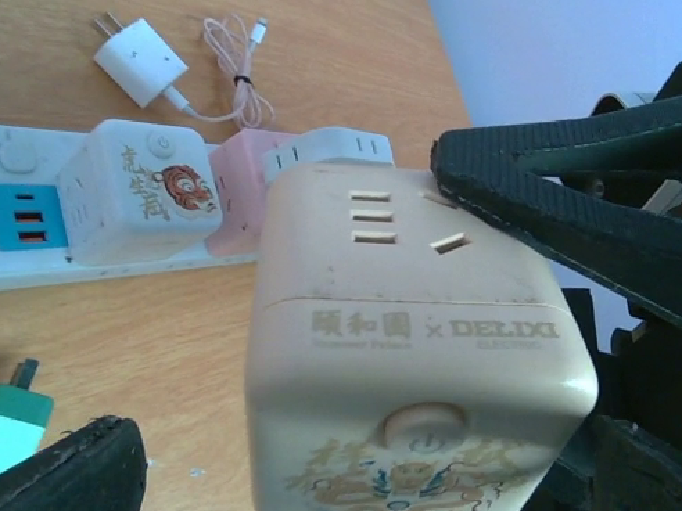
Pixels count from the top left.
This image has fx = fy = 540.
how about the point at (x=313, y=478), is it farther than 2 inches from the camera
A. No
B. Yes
B
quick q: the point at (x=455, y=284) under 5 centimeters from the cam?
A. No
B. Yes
A
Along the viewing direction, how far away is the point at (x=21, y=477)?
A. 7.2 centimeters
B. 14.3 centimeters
A
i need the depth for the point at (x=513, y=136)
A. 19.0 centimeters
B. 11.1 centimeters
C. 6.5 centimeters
B
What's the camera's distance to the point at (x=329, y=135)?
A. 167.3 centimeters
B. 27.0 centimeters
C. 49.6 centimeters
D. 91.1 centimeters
B
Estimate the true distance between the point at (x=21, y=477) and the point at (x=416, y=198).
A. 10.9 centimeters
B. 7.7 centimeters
B
